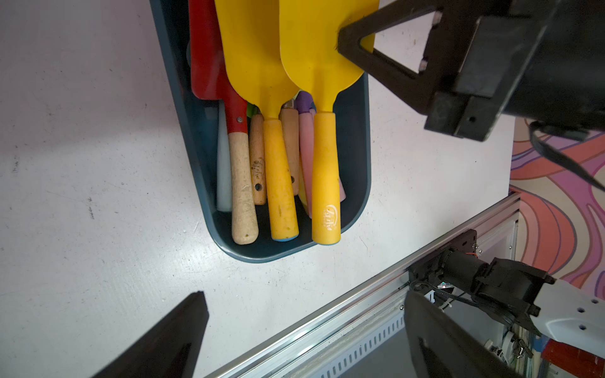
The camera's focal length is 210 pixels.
Question: How far across, left or right, is the handle seen at (282, 210) from the jaws (millimeters)?
Answer: 18 to the left

Question: How far across, left or right, is the red shovel seen at (211, 85) from the jaws (millimeters)?
Answer: 76 to the left

Question: How far across, left or right, is the yellow shovel seen at (312, 20) from the jaws (millimeters)?
Answer: 6 to the right

Question: How much approach distance remains between the fingertips and the yellow shovel seen at (312, 20) (millimeters)? Just the number.
Answer: 109

Question: Would the handle seen at (282, 210) remain out ahead of the end effector after it moves 70 mm forward? Reply YES or NO.
Answer: YES.

